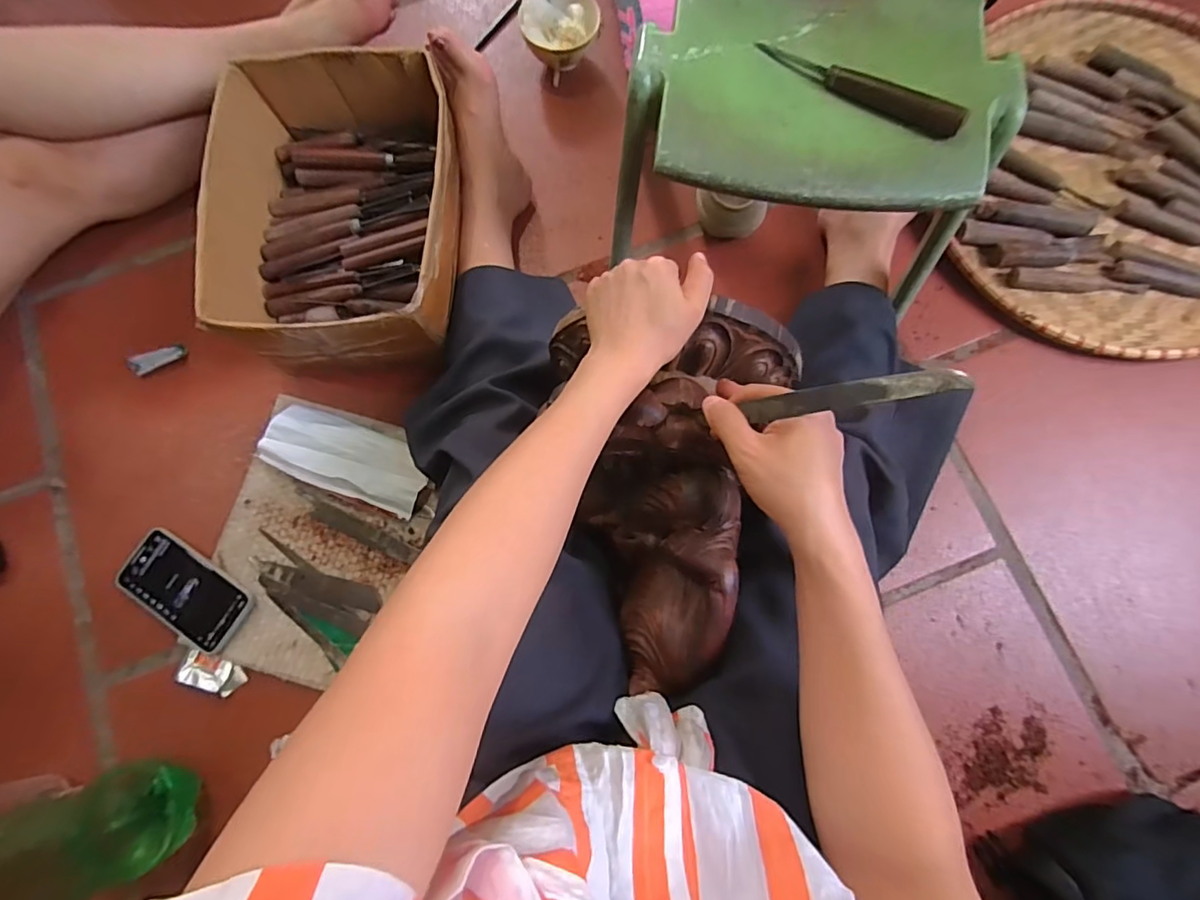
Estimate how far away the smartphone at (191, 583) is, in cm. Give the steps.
Edge pixels: (133, 551), (234, 633)
True size across the view: about 15.1 cm
Apparent size = sqrt((234 - 133)^2 + (633 - 551)^2) = 130 px
Focal length: about 540 px
Distance = focal length * true size / apparent size = 540 * 15.1 / 130 = 62.7 cm
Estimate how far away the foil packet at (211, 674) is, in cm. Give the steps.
Edge pixels: (181, 662), (245, 683)
True size across the view: about 7.6 cm
Apparent size = sqrt((245 - 181)^2 + (683 - 662)^2) = 67 px
Distance = focal length * true size / apparent size = 540 * 7.6 / 67 = 61.3 cm
